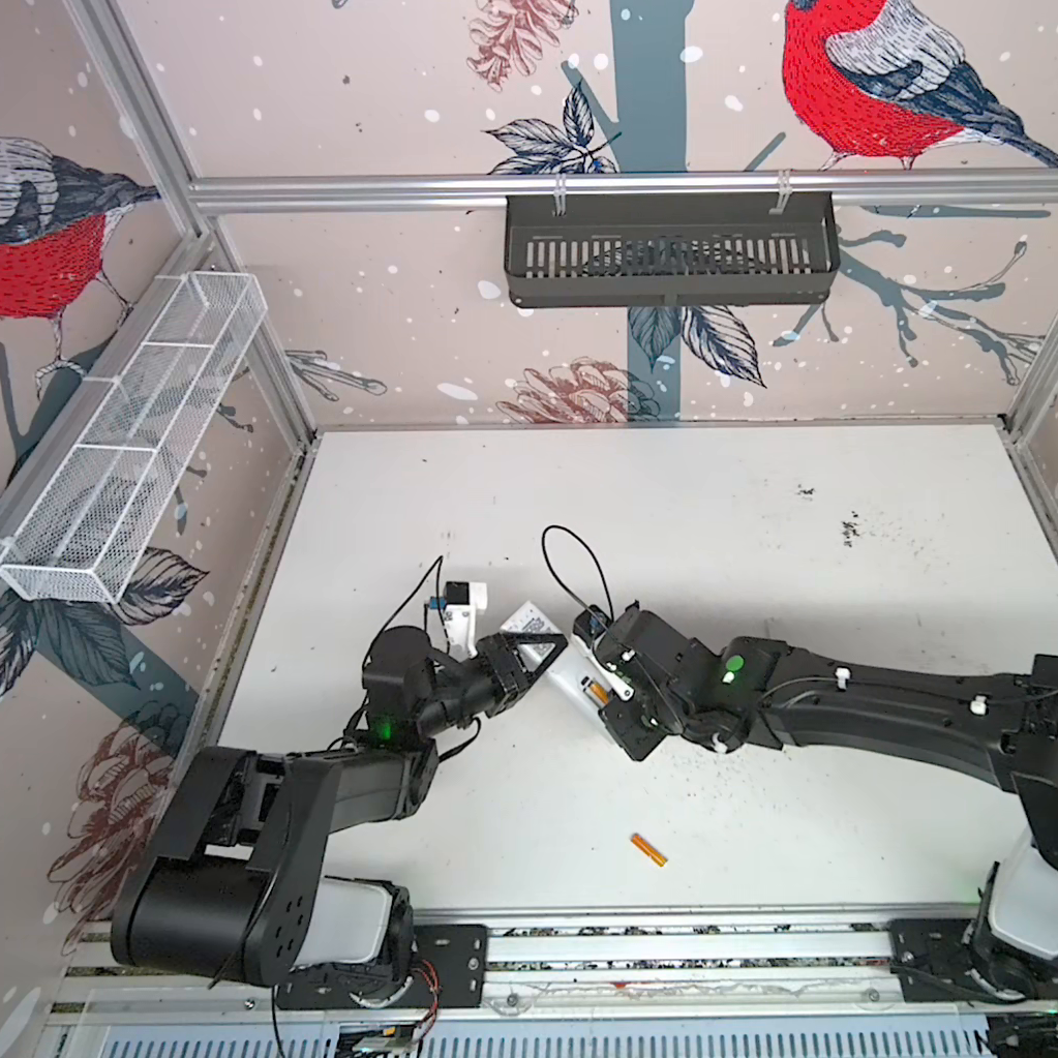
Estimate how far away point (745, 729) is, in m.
0.592
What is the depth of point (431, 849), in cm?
83.2
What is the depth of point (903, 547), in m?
1.086
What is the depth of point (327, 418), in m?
1.288
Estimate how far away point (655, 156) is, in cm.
97.1
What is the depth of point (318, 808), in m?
0.477
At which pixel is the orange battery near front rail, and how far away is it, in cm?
(636, 839), 82.8 cm
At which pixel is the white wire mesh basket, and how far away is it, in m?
(93, 522), 0.733 m
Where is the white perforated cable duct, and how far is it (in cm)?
(863, 1048), 70.3 cm
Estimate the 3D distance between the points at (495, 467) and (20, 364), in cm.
62.7
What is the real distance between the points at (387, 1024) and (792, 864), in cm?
43.6
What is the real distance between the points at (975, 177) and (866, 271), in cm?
18.1
